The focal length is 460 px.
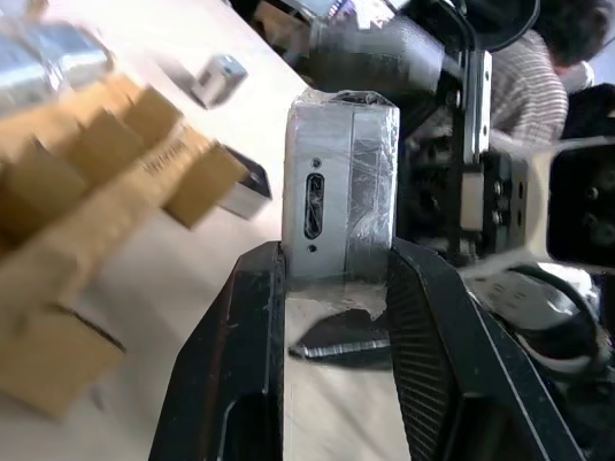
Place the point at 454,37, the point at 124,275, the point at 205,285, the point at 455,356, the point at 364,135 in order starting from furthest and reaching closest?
the point at 205,285
the point at 124,275
the point at 454,37
the point at 364,135
the point at 455,356

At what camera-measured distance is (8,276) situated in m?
0.123

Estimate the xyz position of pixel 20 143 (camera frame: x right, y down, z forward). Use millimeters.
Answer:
(-105, -32, 161)

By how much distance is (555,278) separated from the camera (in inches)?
9.61

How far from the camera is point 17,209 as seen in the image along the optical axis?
0.160 meters

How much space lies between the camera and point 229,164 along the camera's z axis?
239 mm

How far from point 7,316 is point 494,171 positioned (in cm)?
14.7

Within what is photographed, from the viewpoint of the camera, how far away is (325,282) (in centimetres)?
9.6

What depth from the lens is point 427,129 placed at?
0.521 ft

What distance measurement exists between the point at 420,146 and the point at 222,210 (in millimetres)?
164

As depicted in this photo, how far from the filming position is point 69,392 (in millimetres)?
132

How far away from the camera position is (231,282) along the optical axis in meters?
0.081

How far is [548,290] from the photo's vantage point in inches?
9.83

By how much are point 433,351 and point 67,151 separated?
18.3 cm

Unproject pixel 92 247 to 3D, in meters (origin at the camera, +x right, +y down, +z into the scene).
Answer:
(-0.073, 0.006, 0.153)

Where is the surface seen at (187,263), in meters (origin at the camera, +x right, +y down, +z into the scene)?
(-0.063, 0.017, 0.239)

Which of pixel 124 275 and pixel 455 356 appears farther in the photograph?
pixel 124 275

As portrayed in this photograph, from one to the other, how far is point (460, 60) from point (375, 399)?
200 millimetres

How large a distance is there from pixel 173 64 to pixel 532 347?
0.351 m

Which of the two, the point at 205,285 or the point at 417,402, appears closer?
the point at 417,402

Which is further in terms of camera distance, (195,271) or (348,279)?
(195,271)

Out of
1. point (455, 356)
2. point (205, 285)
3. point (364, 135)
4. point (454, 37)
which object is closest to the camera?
point (455, 356)

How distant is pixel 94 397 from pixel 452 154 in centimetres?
14.7
